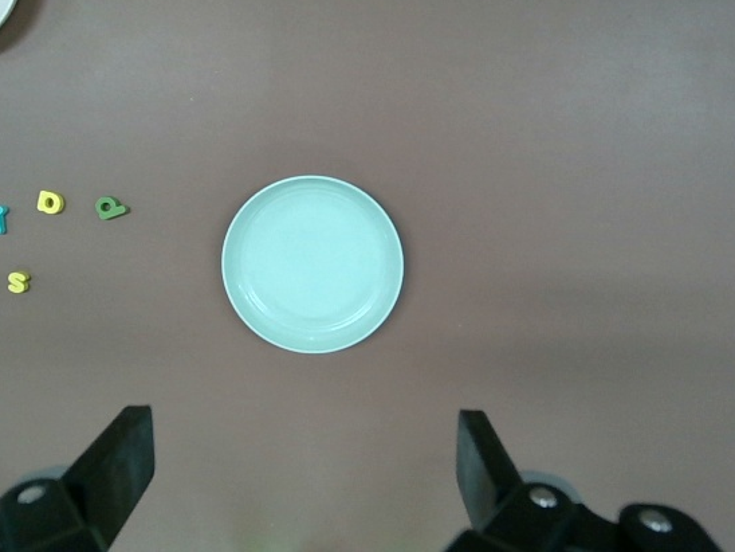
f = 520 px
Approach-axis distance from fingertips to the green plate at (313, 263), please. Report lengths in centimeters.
42.4 centimeters

